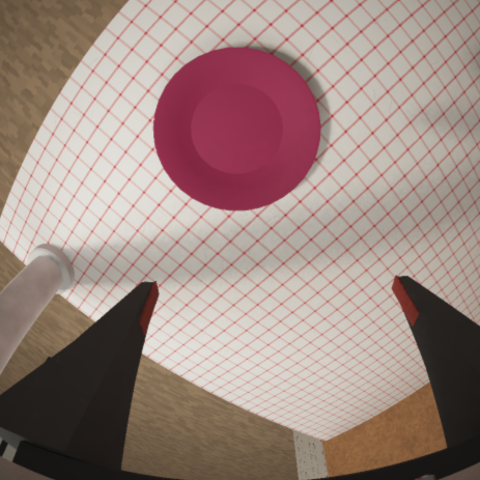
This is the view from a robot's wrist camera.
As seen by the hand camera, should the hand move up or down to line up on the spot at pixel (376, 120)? Looks like up.
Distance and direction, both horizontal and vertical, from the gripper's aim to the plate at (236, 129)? 2.3 centimetres left and 0.3 centimetres up to line up with the plate at (236, 129).
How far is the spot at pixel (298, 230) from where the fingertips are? About 31.7 centimetres from the spot at pixel (298, 230).
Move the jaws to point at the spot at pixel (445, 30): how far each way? Just 26.2 centimetres right and 16.6 centimetres up.
